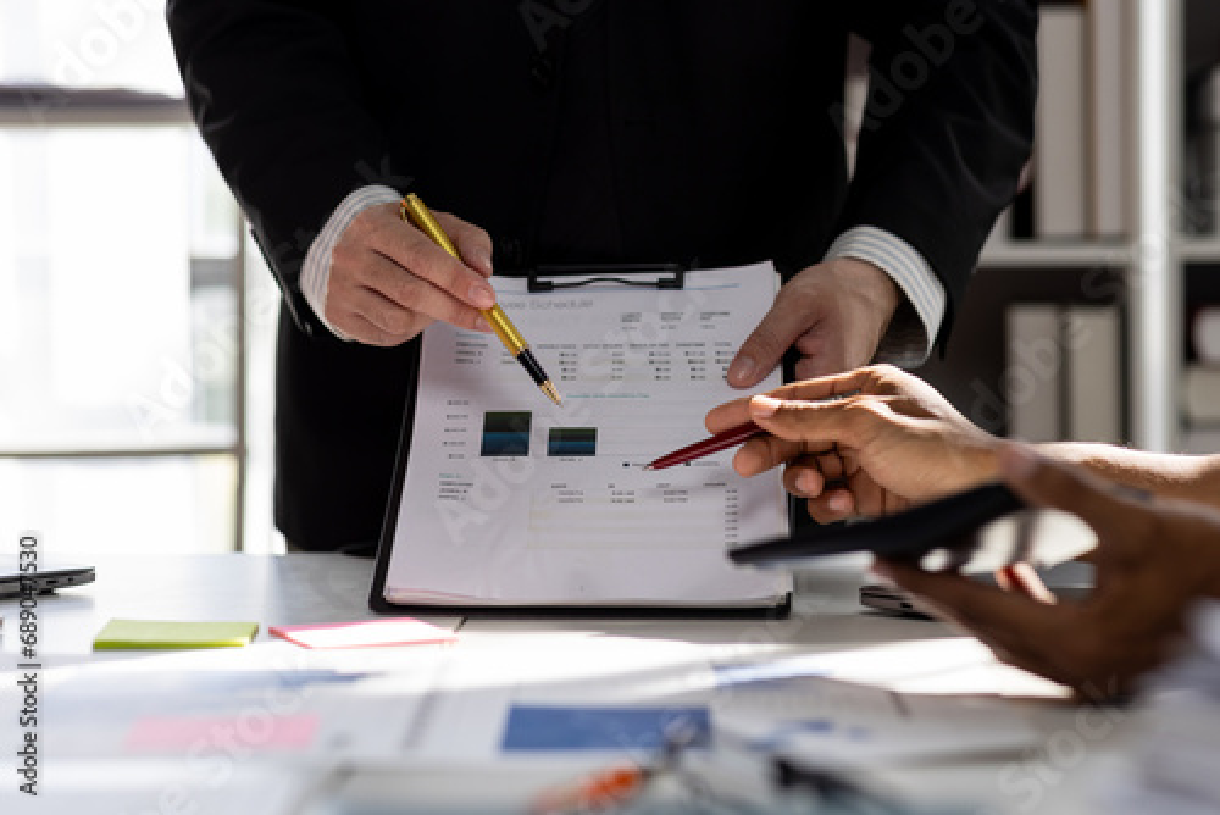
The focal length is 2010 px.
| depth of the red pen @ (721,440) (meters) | 1.014 |
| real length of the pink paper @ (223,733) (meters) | 0.074 |
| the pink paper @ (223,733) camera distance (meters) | 0.787 |
